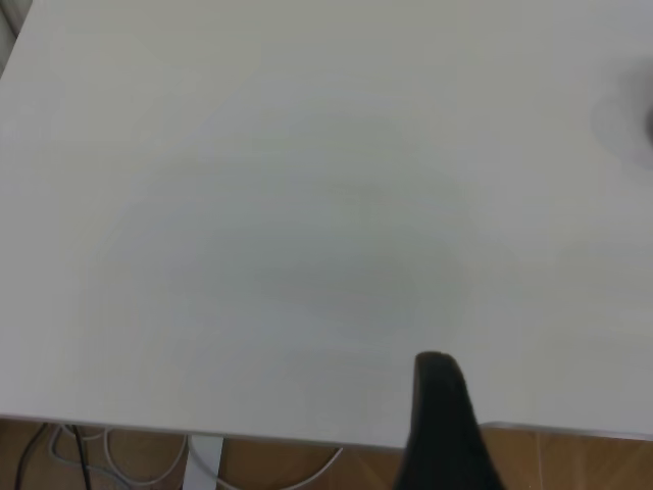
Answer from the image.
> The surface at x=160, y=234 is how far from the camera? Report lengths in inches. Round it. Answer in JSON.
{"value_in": 20}
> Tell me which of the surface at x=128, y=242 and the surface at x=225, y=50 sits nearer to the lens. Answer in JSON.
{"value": "surface at x=128, y=242"}
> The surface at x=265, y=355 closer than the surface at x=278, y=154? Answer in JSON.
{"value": true}
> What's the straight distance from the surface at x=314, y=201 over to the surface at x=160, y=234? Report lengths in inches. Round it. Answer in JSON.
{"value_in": 5}
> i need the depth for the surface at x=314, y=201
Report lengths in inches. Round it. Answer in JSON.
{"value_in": 21}
